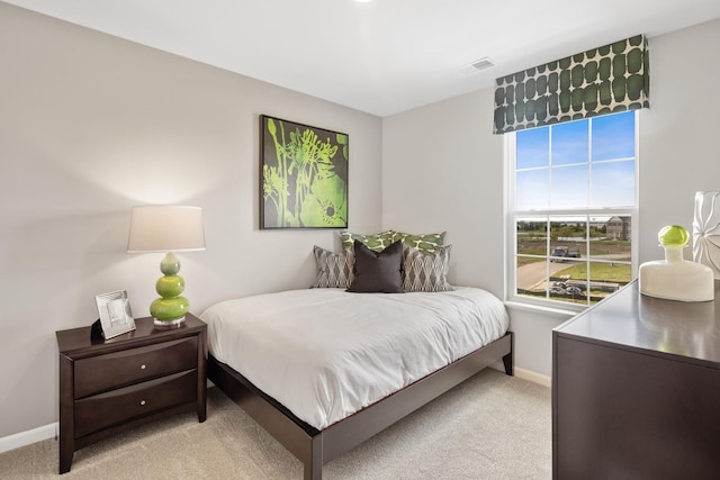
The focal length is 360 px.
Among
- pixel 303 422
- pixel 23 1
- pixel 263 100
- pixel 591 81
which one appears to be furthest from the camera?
pixel 263 100

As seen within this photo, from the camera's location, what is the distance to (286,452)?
1.91 m

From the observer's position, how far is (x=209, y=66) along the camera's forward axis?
264 centimetres

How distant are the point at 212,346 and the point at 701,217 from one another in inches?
115

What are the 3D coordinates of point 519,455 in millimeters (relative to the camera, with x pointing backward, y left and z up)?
(-1897, -849, -1152)

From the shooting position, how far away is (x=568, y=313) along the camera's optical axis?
2619 millimetres

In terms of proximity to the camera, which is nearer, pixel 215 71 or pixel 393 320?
pixel 393 320

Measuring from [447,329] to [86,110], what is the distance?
260 centimetres

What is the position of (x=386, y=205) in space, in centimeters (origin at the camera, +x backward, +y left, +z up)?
(-389, -29, 38)

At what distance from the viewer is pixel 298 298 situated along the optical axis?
104 inches

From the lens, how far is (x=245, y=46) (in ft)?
7.79

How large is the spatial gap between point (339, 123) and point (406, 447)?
2788 mm

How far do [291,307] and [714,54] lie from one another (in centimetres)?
295

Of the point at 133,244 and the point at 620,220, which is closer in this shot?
the point at 133,244

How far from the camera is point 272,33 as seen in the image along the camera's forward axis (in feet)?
7.25

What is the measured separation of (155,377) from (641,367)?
226cm

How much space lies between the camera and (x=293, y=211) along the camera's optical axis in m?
3.12

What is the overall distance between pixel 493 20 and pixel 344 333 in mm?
1973

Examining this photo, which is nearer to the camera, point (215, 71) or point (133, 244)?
point (133, 244)

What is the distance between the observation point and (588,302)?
2635 millimetres

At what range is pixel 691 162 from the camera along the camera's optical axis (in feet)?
6.99

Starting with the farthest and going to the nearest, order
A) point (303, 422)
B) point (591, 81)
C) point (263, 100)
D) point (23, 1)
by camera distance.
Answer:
point (263, 100)
point (591, 81)
point (23, 1)
point (303, 422)

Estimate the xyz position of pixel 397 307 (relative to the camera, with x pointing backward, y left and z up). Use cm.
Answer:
(-239, -25, -45)
